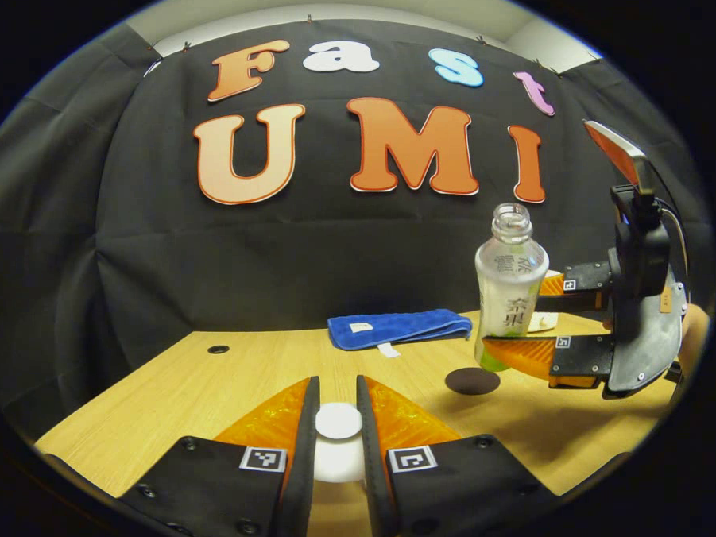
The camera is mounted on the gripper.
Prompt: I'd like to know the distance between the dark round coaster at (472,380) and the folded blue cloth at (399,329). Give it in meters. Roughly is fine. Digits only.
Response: 0.25

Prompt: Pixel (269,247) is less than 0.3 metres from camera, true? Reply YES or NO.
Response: NO

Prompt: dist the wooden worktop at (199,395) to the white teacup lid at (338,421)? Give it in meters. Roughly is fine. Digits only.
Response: 0.35

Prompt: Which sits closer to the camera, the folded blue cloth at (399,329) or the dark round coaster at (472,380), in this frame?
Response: dark round coaster

